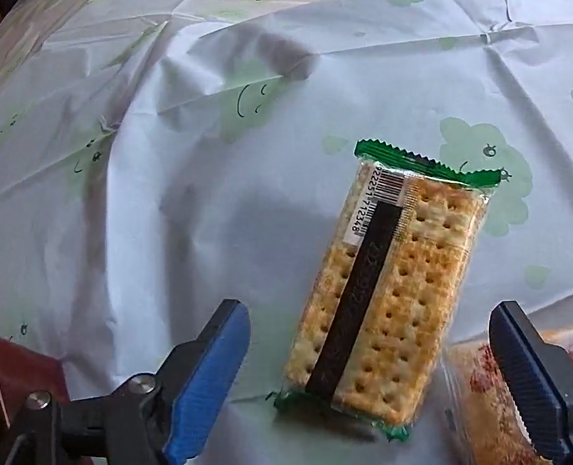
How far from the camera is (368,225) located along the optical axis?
136 mm

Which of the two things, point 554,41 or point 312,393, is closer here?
point 312,393

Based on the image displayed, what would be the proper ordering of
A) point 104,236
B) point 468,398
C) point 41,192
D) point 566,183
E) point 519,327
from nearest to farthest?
point 519,327 < point 468,398 < point 566,183 < point 104,236 < point 41,192

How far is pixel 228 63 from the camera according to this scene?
9.48 inches

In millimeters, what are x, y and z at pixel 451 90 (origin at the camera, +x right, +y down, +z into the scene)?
(89, -79, 192)

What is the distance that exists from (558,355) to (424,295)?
0.05 metres

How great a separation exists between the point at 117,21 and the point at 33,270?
26.4 cm

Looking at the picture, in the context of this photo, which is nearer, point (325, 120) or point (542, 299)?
point (542, 299)

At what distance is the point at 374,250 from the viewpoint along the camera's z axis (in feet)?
0.43

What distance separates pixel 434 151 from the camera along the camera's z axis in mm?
179

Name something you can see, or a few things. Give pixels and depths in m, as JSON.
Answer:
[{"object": "brown biscuit packet", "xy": [505, 423], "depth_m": 0.108}, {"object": "cracker pack", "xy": [390, 295], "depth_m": 0.127}]

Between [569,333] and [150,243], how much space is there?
0.633ft

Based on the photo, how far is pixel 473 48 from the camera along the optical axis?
20.1 cm

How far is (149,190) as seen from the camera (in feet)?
0.68

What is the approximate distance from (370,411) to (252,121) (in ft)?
0.51

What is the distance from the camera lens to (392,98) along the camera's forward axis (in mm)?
196

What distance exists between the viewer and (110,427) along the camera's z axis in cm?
6.7

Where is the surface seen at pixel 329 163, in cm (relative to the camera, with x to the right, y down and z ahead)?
(2.1, -3.3, 18.7)
